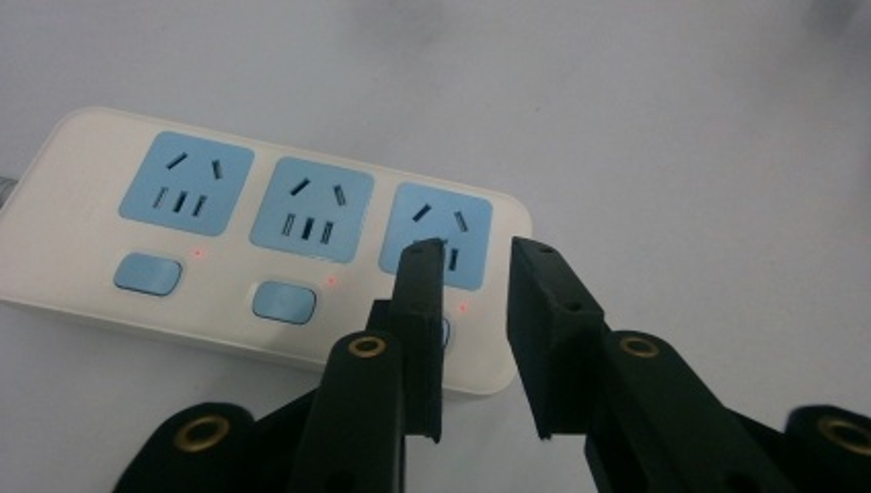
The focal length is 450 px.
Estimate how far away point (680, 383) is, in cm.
6.3
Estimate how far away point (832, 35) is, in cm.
26.5
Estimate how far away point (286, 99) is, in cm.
20.0
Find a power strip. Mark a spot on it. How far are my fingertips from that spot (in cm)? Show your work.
Where the fingertips would meet: at (473, 276), depth ≈ 11.4 cm
Power strip: at (194, 235), depth ≈ 14.0 cm
Ahead = object depth − fingertip depth = 14.0 − 11.4 = 2.6 cm
Right of the fingertips ≈ -8.6 cm
Down from the fingertips ≈ -1.1 cm
Total distance = √(ahead² + right² + down²) = √(2.6² + (-8.6)² + (-1.1)²) = 9.1 cm
